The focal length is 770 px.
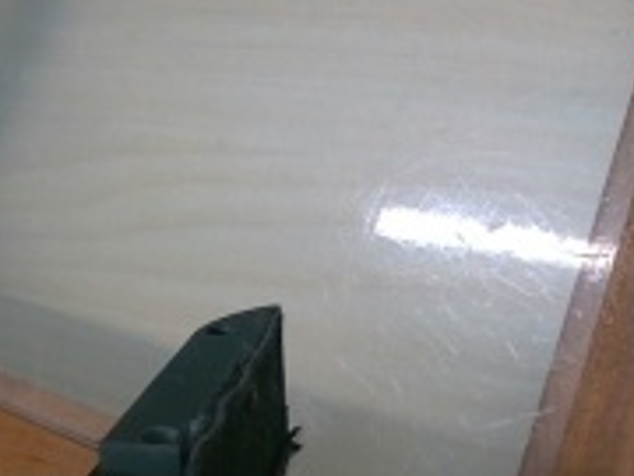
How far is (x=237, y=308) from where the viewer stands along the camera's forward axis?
186 millimetres

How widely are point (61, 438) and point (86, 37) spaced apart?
174 mm

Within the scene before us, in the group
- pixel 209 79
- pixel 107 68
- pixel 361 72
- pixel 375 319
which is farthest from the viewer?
pixel 107 68

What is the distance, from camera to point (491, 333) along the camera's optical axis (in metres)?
0.149

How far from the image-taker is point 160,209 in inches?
8.39

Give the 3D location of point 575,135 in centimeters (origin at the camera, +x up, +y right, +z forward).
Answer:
(2.2, 5.4, 15.6)

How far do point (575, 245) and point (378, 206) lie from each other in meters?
0.048

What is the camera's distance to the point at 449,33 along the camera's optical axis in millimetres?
184

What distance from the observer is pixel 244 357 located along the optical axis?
0.276ft

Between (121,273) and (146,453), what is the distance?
0.492 feet

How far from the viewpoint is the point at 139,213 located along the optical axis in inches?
8.54

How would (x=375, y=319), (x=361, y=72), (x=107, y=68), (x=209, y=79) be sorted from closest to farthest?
1. (x=375, y=319)
2. (x=361, y=72)
3. (x=209, y=79)
4. (x=107, y=68)

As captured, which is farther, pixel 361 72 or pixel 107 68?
pixel 107 68

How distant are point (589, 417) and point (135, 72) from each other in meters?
0.193

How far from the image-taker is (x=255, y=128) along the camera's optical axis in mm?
206

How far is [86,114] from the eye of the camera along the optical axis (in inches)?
9.67

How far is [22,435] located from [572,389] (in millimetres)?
92

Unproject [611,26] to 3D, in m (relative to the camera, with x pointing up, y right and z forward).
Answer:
(0.046, 0.064, 0.161)

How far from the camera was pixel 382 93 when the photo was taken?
0.617 ft

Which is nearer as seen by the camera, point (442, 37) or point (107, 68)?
point (442, 37)

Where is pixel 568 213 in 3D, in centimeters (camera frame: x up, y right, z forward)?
(0.5, 5.1, 15.0)

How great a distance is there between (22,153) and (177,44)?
0.062 m

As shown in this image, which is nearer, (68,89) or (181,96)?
(181,96)
